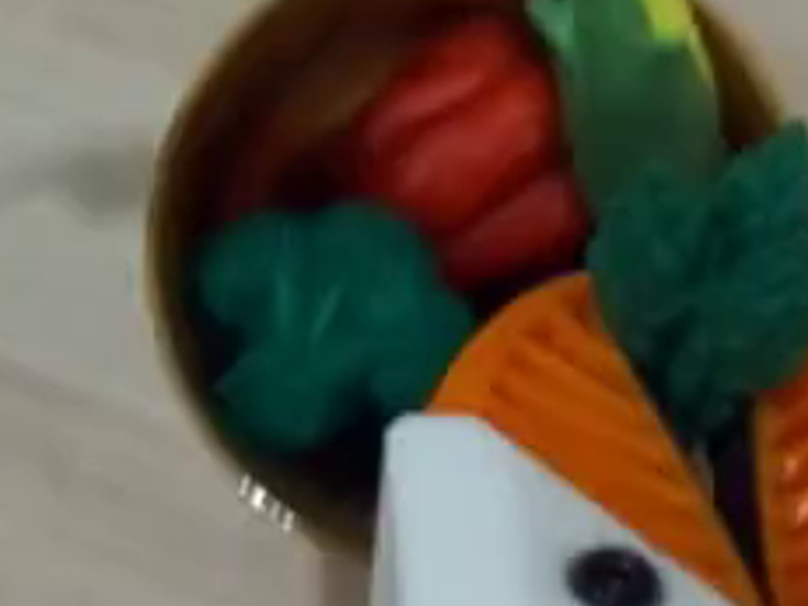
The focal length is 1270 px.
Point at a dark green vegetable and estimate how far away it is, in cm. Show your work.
Location: (330, 299)
Opposite edges: (291, 216), (366, 415)
Apparent size = √((366 - 291)² + (415 - 216)²) = 213 px
Real size ≈ 4.7 cm
Distance = focal length · real size / apparent size = 1270 · 4.7 / 213 = 28.0 cm
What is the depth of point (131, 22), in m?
0.361
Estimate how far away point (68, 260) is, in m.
0.359
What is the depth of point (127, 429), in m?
0.358
